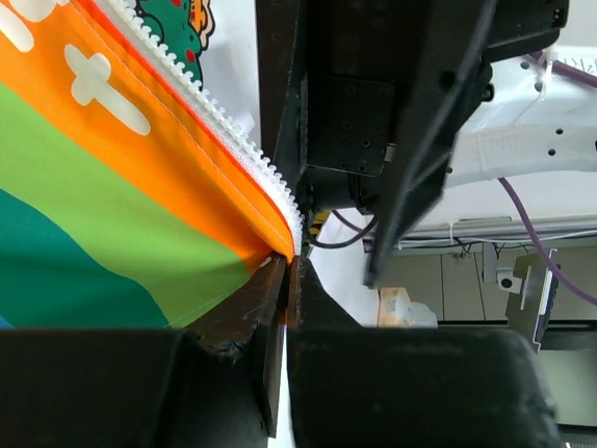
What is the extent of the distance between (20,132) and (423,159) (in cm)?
13.9

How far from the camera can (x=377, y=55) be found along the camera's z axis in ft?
0.558

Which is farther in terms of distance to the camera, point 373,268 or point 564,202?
point 564,202

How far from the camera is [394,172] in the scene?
0.150 m

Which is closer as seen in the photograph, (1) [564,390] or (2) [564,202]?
(2) [564,202]

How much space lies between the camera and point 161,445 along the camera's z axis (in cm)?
3.6

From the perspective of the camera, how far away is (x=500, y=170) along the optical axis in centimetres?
43.5

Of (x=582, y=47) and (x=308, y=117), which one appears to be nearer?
(x=308, y=117)

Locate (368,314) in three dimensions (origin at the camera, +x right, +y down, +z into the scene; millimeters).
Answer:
(156, 200, 905)

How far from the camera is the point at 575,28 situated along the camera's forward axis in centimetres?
60.3

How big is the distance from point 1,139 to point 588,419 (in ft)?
13.732

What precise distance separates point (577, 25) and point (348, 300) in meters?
0.570

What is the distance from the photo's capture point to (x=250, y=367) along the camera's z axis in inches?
2.61

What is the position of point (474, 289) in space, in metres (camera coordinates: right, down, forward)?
(1.628, 0.605, 3.740)

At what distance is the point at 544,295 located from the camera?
0.724m

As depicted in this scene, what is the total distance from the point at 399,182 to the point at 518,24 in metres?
0.138

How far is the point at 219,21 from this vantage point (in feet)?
1.223

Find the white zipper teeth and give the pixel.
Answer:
(196, 101)
